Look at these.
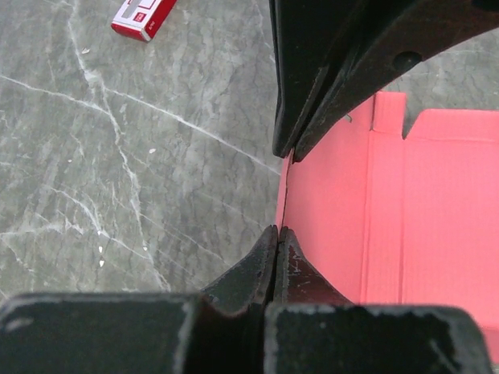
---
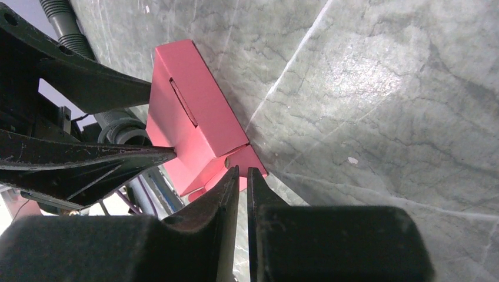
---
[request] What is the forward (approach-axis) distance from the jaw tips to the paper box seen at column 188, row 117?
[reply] 3.3 cm
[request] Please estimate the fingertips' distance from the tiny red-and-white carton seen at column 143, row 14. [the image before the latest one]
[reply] 27.3 cm
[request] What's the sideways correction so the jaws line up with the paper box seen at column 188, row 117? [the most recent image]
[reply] 3.6 cm to the left
